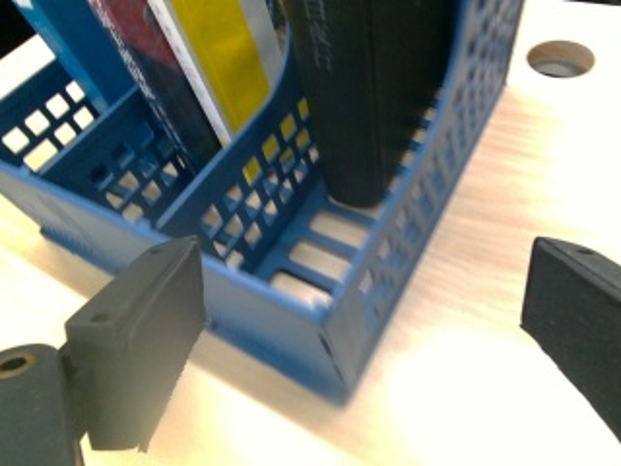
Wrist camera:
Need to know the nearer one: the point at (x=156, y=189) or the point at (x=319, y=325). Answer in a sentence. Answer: In the comparison between the point at (x=156, y=189) and the point at (x=319, y=325), the closer to the camera is the point at (x=319, y=325).
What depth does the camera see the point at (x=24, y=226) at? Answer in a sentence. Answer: The distance between the camera and the point at (x=24, y=226) comes out to 0.324 m.
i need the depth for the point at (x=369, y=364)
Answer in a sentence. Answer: Along the camera's viewing axis, the point at (x=369, y=364) is 0.218 m out.
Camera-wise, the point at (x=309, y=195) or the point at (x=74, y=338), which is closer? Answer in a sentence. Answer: In this photo, of the point at (x=309, y=195) and the point at (x=74, y=338), the one closer to the camera is the point at (x=74, y=338).
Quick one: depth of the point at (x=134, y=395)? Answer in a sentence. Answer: The range from the camera to the point at (x=134, y=395) is 0.068 m.
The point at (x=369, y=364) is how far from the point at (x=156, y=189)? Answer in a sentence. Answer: Between the point at (x=156, y=189) and the point at (x=369, y=364), the distance is 0.190 m.
